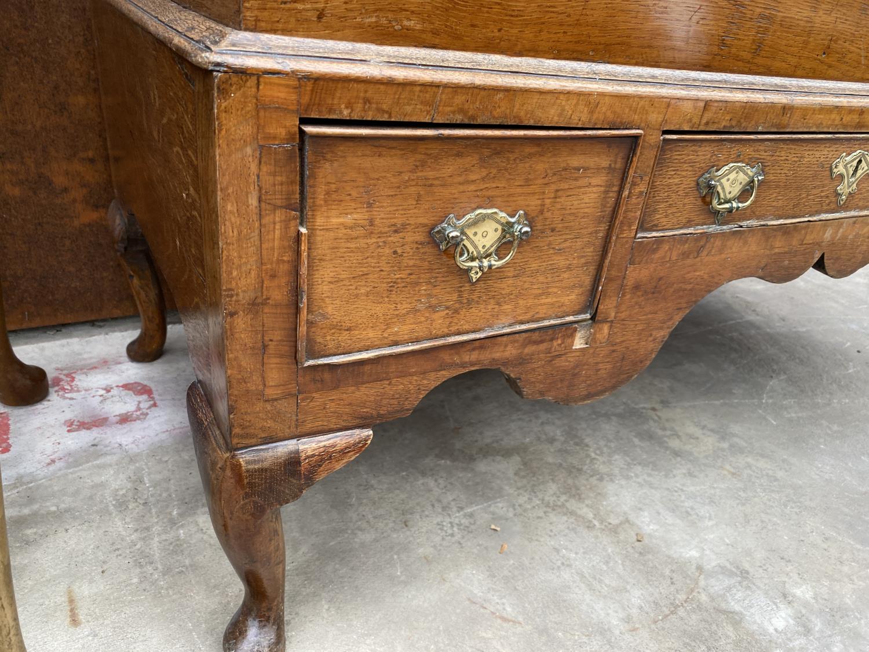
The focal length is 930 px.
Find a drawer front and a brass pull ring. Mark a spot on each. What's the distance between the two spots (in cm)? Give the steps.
Drawer front: pixel (416, 196), depth ≈ 84.8 cm
Brass pull ring: pixel (481, 238), depth ≈ 89.8 cm
Gap in the image plane ≈ 7.1 cm
Depth gap = 89.8 - 84.8 = 5.0 cm
Distance = sqrt(gap in the image plane^2 + depth gap^2) = sqrt(7.1^2 + 5.0^2) = 8.7 cm
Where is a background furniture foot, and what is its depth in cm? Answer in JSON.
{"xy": [140, 284], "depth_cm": 145.4}
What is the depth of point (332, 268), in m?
0.842
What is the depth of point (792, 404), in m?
1.641
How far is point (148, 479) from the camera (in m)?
1.265
